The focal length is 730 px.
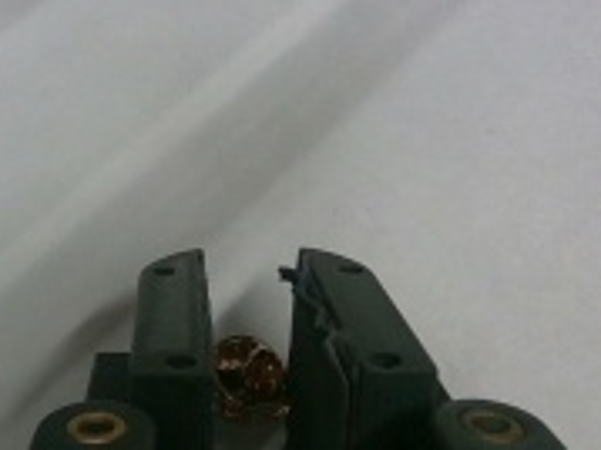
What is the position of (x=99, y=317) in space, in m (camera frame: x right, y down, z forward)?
(-0.032, 0.015, 0.112)

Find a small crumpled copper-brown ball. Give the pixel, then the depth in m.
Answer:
[246,377], 0.093 m

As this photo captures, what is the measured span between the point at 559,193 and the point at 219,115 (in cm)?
6.0

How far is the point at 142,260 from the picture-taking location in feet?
0.39

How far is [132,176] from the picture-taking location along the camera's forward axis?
124 mm

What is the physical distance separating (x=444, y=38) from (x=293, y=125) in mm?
36

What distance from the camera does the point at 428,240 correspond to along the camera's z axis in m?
0.13

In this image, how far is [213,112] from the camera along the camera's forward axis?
132 mm

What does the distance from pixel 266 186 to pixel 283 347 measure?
0.114 ft

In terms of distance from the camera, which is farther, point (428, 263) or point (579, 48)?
point (579, 48)

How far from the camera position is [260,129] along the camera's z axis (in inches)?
5.20

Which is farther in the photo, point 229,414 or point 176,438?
point 229,414

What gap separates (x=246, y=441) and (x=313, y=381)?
1.7 cm

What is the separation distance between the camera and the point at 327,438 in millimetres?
79

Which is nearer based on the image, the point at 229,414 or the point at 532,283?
the point at 229,414

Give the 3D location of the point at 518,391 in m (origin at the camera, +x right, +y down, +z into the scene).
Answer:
(0.033, 0.026, 0.118)

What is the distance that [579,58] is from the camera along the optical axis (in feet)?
0.49

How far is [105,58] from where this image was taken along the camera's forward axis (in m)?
0.13
